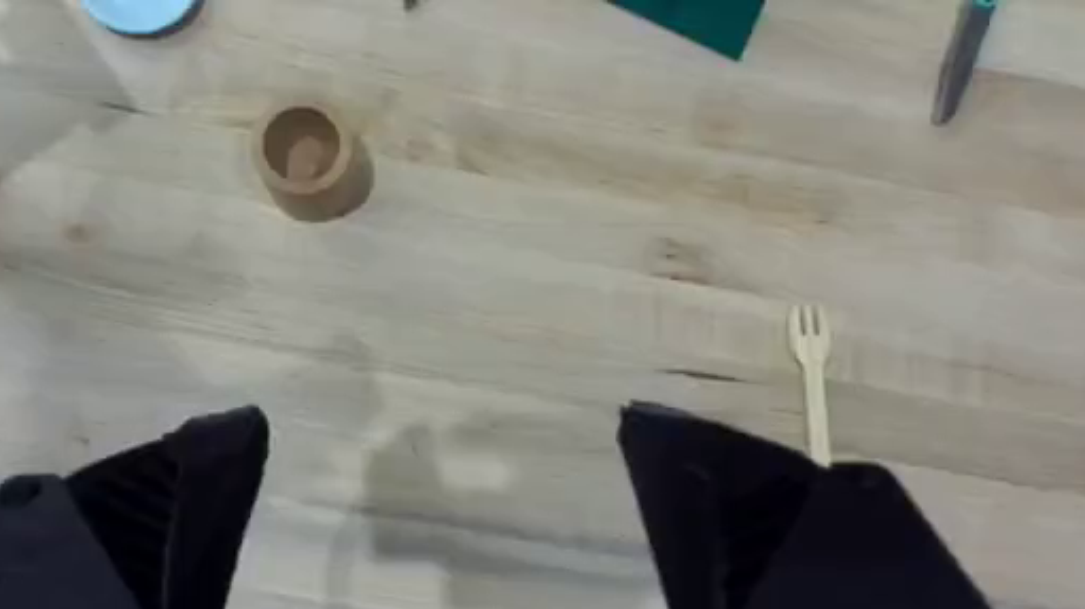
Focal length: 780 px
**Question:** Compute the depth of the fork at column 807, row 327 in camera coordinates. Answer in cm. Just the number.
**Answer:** 49.7

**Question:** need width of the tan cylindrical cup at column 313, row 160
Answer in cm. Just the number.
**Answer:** 5.9

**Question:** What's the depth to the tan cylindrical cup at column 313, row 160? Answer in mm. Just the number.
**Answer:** 468

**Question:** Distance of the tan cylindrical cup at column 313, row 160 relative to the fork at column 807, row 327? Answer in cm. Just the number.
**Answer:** 32.8

